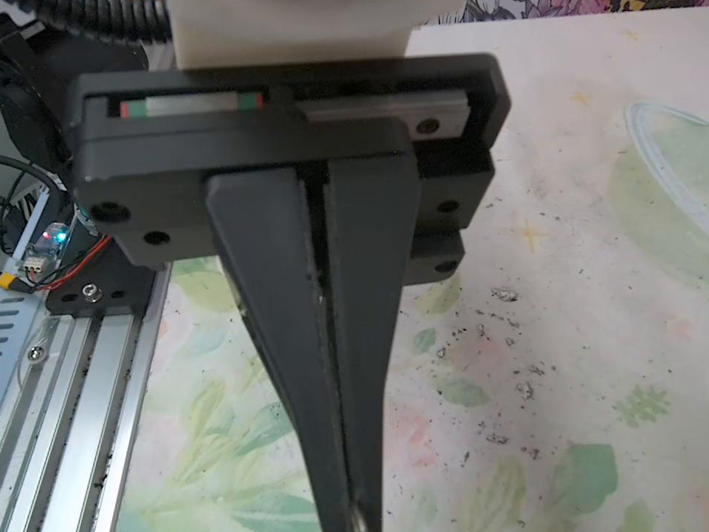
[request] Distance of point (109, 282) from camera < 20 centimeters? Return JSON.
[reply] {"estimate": false}
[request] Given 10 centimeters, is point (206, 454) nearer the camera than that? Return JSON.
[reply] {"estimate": false}
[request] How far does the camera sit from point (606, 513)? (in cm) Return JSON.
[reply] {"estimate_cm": 25.9}
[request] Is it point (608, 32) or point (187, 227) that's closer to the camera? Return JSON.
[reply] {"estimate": "point (187, 227)"}
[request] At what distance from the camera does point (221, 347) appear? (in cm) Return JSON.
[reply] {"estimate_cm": 33.8}
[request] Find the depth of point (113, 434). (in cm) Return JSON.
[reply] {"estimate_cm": 31.4}
